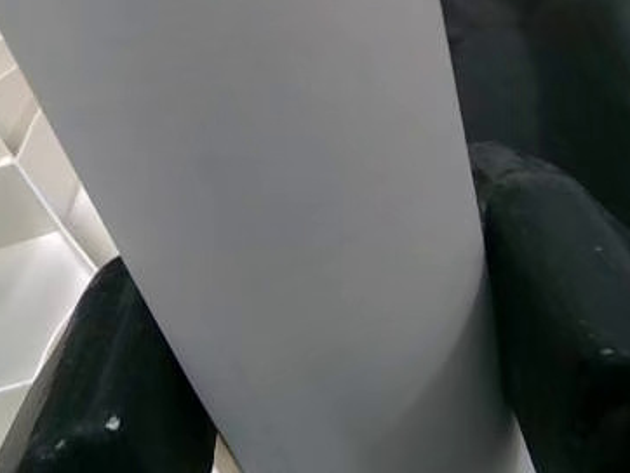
Prompt: Depth estimate for the spot at pixel <180, 395>, please. [inches]
Response: around 2.8 in

Prompt: Does the spot at pixel <341, 336> sit beyond the 1 in mark from the camera?
Response: yes

Prompt: The spot at pixel <507, 6> and the spot at pixel <293, 338>: which one is nearer to the camera?
Response: the spot at pixel <293, 338>

